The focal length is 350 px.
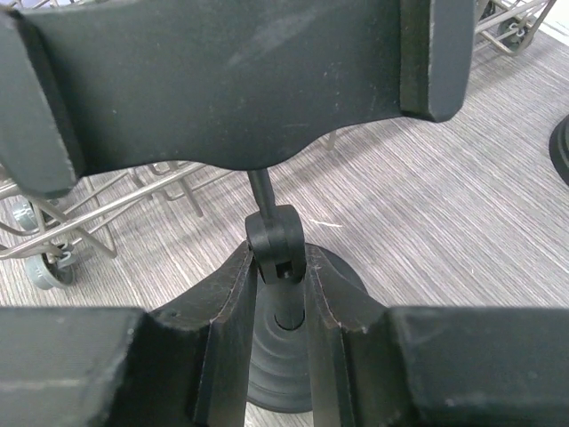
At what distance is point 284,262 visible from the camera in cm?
12.9

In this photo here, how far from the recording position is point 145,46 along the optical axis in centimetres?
5.8

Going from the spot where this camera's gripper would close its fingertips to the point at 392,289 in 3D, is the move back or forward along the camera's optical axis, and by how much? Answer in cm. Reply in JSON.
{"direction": "forward", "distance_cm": 9.8}

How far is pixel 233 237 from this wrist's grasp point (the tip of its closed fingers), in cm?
12.8

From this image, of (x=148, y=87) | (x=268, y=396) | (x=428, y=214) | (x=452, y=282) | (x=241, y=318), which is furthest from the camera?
(x=428, y=214)

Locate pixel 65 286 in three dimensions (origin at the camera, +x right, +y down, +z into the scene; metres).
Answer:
(-0.155, 0.052, 0.242)

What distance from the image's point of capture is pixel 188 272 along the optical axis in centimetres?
26.0

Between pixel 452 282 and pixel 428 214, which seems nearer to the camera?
pixel 452 282

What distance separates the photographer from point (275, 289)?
14.6 cm

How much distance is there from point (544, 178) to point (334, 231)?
0.18m

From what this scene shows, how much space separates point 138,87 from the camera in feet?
0.20

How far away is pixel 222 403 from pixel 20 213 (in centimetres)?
26.0

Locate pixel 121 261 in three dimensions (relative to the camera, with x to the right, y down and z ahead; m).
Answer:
(-0.127, 0.037, 0.267)

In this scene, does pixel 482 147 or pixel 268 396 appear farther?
pixel 482 147

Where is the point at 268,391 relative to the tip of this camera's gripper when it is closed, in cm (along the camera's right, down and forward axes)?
(-0.8, 9.1, 6.1)

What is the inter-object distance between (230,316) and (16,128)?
53 millimetres

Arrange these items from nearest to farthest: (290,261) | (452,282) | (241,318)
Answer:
1. (241,318)
2. (290,261)
3. (452,282)

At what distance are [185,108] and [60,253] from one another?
0.23m

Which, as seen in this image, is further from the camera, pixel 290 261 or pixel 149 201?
pixel 149 201

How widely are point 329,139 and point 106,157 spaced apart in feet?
0.86

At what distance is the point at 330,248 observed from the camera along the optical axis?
26.4cm

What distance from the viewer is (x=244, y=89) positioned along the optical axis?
6.4 centimetres

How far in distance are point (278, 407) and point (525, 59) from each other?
393 mm

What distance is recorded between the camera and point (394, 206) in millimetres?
278

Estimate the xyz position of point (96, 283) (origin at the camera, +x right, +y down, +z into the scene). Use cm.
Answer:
(-14.2, 5.3, 25.9)

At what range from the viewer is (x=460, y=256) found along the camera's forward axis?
0.842ft

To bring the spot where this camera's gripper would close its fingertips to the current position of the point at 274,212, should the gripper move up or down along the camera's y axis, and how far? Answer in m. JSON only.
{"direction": "up", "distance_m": 0.018}
